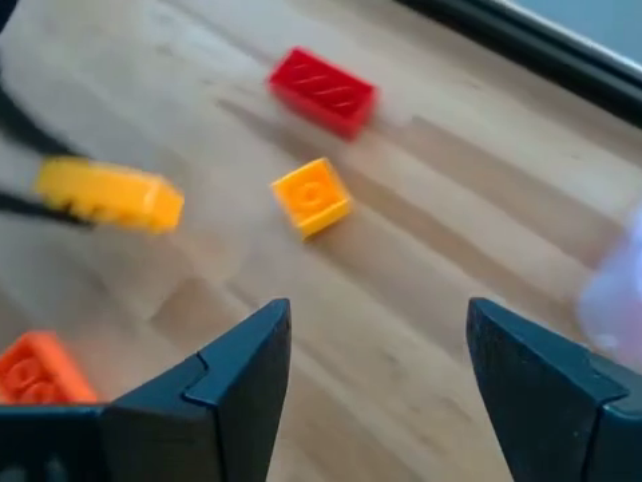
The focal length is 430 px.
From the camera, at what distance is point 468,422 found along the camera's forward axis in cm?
22.1

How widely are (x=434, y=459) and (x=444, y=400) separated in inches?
1.16

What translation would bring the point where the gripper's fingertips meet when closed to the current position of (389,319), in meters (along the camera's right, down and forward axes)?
(0.023, 0.025, 0.134)

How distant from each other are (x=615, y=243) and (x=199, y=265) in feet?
0.802

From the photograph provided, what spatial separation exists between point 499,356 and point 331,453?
0.544 feet

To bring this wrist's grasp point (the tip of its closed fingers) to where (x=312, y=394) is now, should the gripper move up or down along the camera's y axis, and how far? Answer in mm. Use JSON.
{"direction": "down", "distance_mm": 64}

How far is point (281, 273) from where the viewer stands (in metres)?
0.258

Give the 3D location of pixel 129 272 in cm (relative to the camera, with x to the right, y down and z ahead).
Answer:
(-11.7, 1.9, 27.0)

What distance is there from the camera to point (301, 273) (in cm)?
25.7

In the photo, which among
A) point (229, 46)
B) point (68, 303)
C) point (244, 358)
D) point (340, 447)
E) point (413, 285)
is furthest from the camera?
point (229, 46)

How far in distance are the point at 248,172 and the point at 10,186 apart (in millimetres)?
164

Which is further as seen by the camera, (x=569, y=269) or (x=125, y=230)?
(x=125, y=230)

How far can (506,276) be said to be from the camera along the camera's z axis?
9.52 inches

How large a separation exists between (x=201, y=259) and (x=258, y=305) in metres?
0.047

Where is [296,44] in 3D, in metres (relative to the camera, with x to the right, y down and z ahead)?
(-0.017, -0.140, 0.310)

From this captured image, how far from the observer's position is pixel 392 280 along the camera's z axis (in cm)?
24.9

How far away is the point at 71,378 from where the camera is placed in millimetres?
239

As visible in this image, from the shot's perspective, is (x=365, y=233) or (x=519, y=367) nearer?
(x=519, y=367)

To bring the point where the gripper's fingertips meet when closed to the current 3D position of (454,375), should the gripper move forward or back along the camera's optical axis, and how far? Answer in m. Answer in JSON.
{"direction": "forward", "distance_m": 0.120}

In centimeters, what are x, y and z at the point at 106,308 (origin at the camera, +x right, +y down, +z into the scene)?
(-12.8, 4.0, 26.5)

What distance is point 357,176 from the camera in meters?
0.273

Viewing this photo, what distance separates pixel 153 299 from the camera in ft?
0.863

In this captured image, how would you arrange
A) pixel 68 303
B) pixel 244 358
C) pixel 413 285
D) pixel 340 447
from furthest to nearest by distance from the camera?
pixel 68 303
pixel 413 285
pixel 340 447
pixel 244 358

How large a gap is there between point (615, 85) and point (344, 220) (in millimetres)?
183

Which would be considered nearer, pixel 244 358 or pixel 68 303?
pixel 244 358

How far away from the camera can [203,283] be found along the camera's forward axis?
26.2 cm

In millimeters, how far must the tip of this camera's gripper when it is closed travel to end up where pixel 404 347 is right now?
138
